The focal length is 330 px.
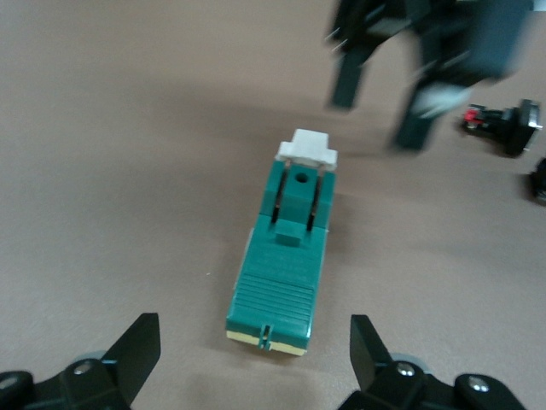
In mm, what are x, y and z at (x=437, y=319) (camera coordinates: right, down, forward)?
(101, 69, 205)

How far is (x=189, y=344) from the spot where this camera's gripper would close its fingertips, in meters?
0.043

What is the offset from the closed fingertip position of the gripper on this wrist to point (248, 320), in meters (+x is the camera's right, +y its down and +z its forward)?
(-0.003, -0.006, 0.000)

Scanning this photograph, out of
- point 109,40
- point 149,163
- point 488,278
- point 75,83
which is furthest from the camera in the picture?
point 109,40

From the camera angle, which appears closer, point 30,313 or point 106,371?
point 106,371

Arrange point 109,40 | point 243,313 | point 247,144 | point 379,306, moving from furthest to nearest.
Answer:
point 109,40
point 247,144
point 379,306
point 243,313

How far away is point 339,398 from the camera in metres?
0.171

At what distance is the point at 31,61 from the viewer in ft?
1.124

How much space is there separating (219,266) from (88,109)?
0.676 feet

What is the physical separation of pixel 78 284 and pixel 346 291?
16.5 cm

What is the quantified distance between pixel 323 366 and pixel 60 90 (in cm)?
33.7

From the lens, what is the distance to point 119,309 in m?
0.190

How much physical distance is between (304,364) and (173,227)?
0.402 feet

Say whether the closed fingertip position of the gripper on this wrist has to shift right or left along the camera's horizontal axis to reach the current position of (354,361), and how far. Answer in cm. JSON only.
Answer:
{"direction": "right", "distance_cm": 4.4}

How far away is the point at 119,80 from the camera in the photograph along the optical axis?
334 millimetres

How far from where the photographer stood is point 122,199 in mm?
241

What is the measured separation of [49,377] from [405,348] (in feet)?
0.628

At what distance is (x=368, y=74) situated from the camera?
1.271ft

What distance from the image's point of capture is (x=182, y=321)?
0.189 m

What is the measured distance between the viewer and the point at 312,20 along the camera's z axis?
0.471m

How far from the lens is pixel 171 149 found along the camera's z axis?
0.278 meters

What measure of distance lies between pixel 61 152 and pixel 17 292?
122 mm

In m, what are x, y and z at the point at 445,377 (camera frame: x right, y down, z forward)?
(0.095, 0.094, 0.183)

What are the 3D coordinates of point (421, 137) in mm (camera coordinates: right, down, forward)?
(79, -38, 179)

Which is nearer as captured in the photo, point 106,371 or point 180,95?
point 106,371

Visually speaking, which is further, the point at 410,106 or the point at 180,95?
the point at 180,95

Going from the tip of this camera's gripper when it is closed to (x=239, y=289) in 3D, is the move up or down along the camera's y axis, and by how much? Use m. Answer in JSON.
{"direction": "up", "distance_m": 0.020}
